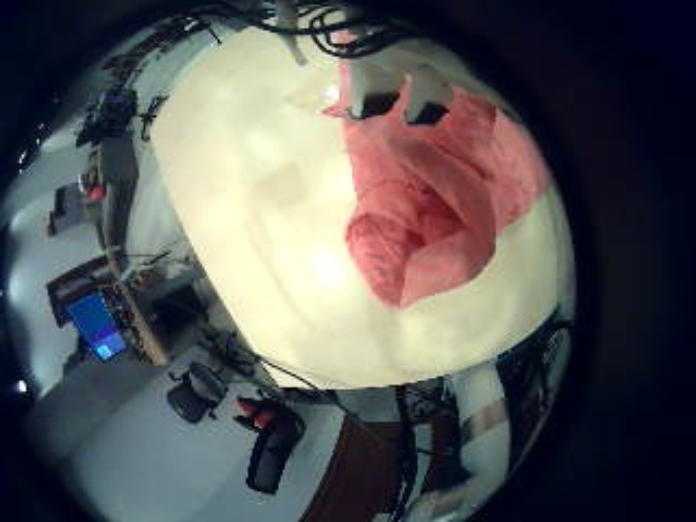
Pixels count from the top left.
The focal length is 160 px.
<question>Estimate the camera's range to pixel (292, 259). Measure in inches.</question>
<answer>~8.5 in.</answer>
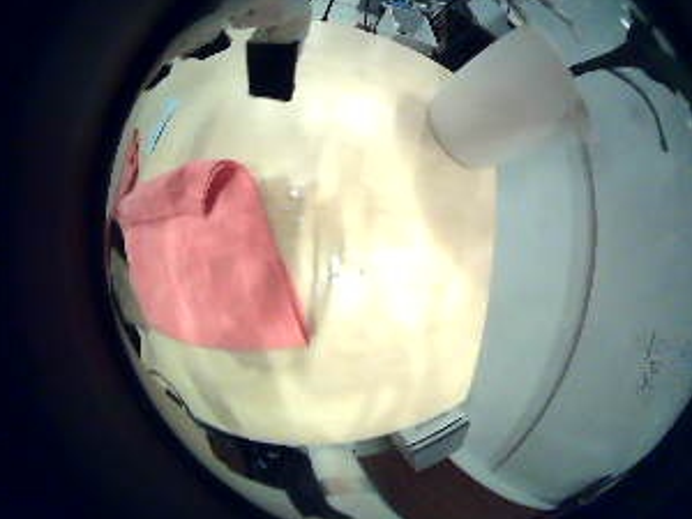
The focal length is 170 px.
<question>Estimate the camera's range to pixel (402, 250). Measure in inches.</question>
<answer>~8.8 in.</answer>
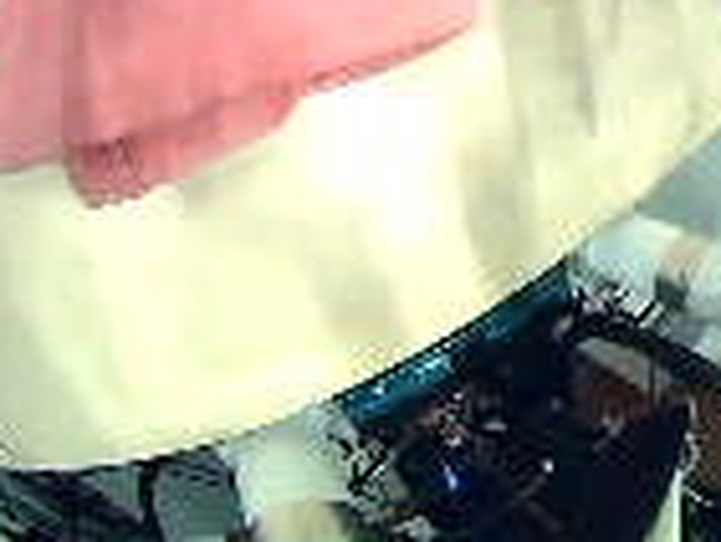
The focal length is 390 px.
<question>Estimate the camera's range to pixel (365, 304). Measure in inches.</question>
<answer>~13.4 in.</answer>
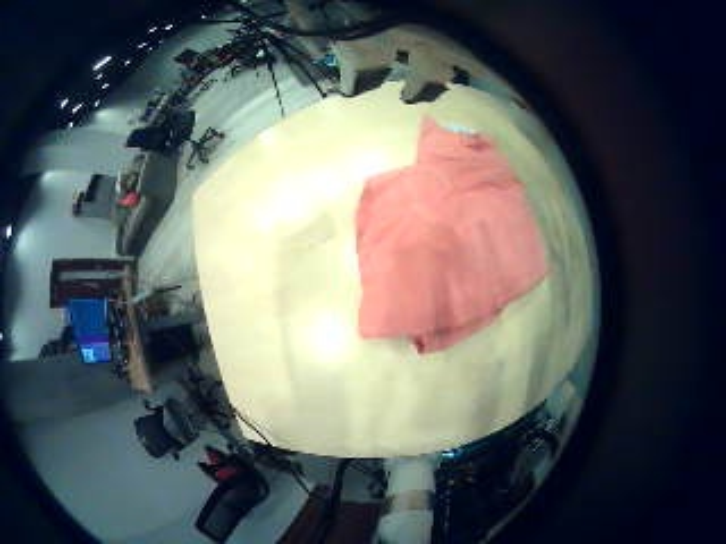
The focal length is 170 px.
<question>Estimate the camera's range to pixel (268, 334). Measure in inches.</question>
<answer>~12.7 in.</answer>
